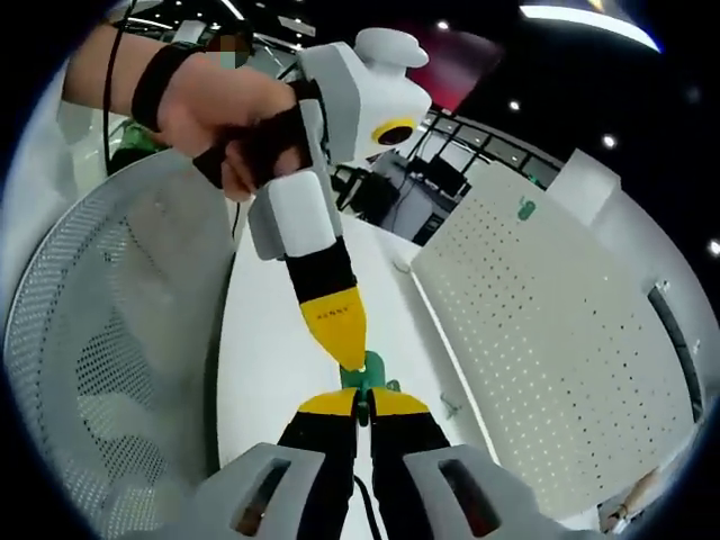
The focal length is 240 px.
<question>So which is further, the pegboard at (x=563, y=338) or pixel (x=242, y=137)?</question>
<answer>the pegboard at (x=563, y=338)</answer>
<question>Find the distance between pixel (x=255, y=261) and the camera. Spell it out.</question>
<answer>three hundred fifty-two millimetres</answer>
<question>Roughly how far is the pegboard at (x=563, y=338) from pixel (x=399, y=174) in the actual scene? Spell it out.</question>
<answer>two thousand seven hundred fifty-seven millimetres</answer>
